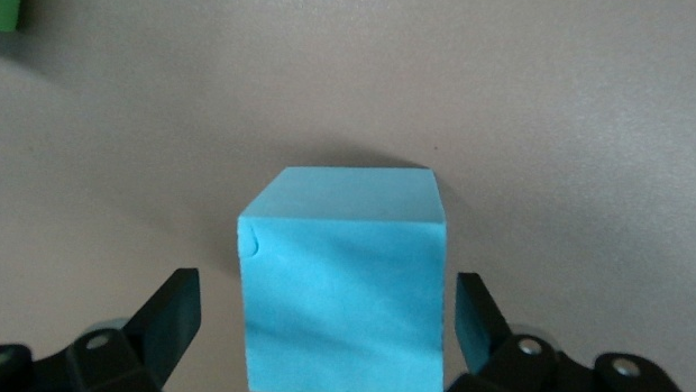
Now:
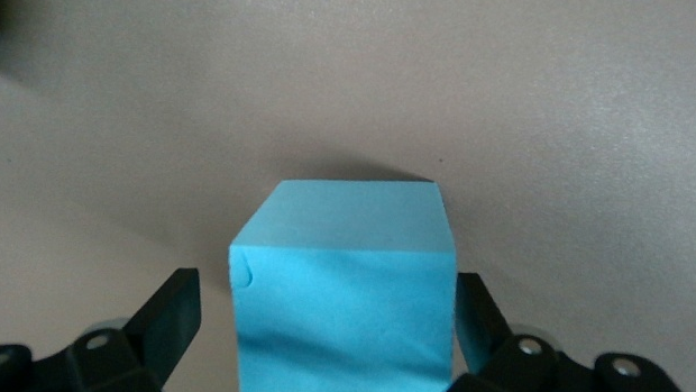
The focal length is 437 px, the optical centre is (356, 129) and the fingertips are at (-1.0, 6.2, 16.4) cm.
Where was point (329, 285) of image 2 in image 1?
[329, 255]
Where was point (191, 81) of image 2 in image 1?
[202, 74]
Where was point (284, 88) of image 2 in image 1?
[289, 80]
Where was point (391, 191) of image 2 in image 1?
[388, 175]
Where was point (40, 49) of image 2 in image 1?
[63, 45]
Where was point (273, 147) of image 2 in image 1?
[278, 136]
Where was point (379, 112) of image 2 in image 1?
[378, 103]
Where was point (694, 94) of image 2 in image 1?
[673, 85]
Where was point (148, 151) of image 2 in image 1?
[161, 140]
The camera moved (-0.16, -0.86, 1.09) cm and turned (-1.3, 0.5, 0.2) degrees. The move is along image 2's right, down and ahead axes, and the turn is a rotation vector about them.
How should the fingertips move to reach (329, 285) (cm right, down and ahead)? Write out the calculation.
Same point in image 1: (329, 255)
Lens distortion: small
Without the rotation = (329, 255) rotated by (1.3, -0.5, -0.2) degrees = (326, 244)
Disparity in y = 244 - 285 = -41 px
Pixels from centre = 244 - 129 = 115 px
Depth = (focal length * move down - pixels from centre * move ahead) / disparity = (437 * (-0.86) - 115 * 1.09) / (-41) = (-375.82 - 125.35) / (-41) = -501.17 / (-41) = 12.2 cm
Right of the camera = (x - centre x) * depth / focal length = (329 - 356) * 12.2 / 437 = -0.8 cm
Down from the camera = (y - centre y) * depth / focal length = (285 - 129) * 12.2 / 437 = 4.4 cm
Offset = (right, down, depth) - fingertips = (-0.8, 4.4, 12.2) - (-1.0, 6.2, 16.4) = (0.2, -1.8, -4.2) cm
Would the fingertips close on that exact spot? no
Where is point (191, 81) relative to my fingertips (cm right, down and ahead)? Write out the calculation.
Same point in image 1: (202, 74)
Lens distortion: small
Without the rotation = (202, 74) rotated by (1.3, -0.5, -0.2) degrees = (197, 64)
Disparity in y = 64 - 81 = -17 px
Pixels from centre = 64 - 129 = -65 px
Depth = (focal length * move down - pixels from centre * move ahead) / disparity = (437 * (-0.86) - (-65) * 1.09) / (-17) = (-375.82 - (-70.85)) / (-17) = -304.97 / (-17) = 17.9 cm
Right of the camera = (x - centre x) * depth / focal length = (191 - 356) * 17.9 / 437 = -6.8 cm
Down from the camera = (y - centre y) * depth / focal length = (81 - 129) * 17.9 / 437 = -2.0 cm
Offset = (right, down, depth) - fingertips = (-6.8, -2.0, 17.9) - (-1.0, 6.2, 16.4) = (-5.8, -8.2, 1.5) cm
Would the fingertips close on that exact spot? no
